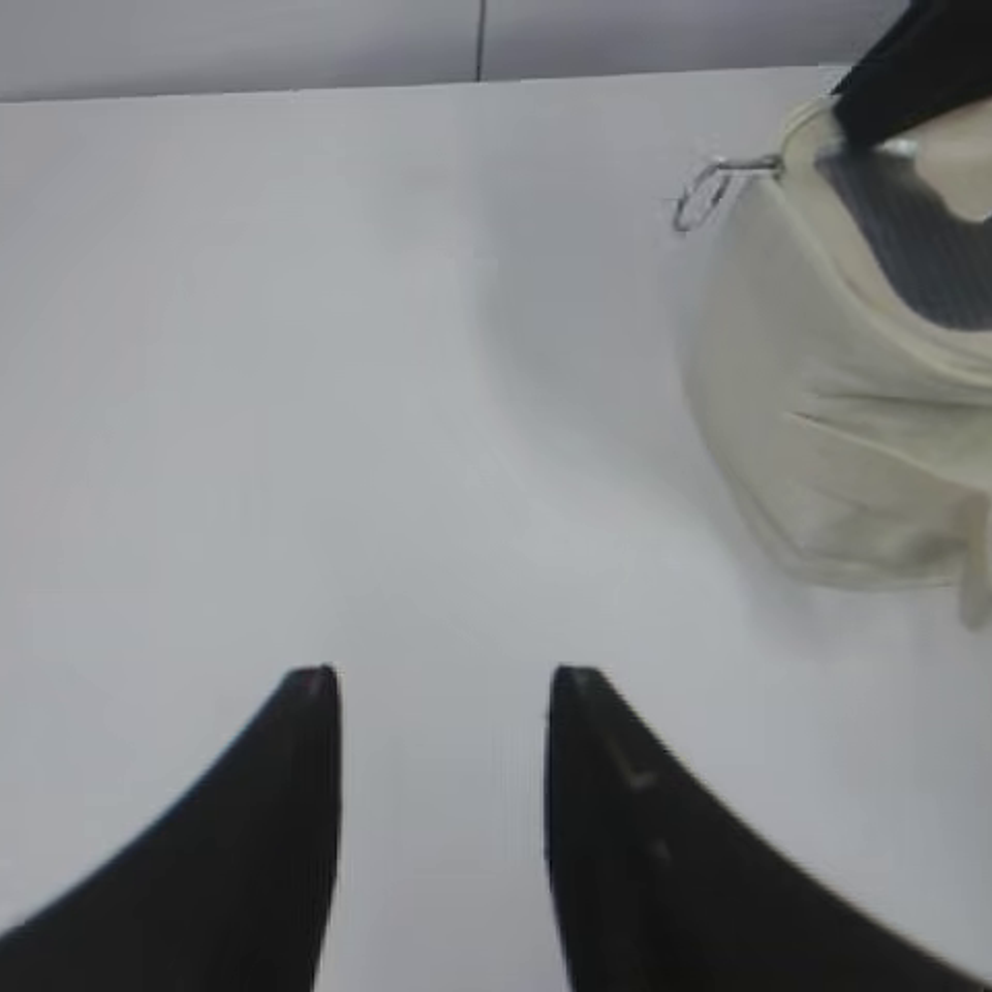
Say whether the bag at (877, 414) is left of the gripper. no
Along the line the hand is pointing, how far ahead of the fingertips does the bag at (877, 414) lie? around 24.0 centimetres
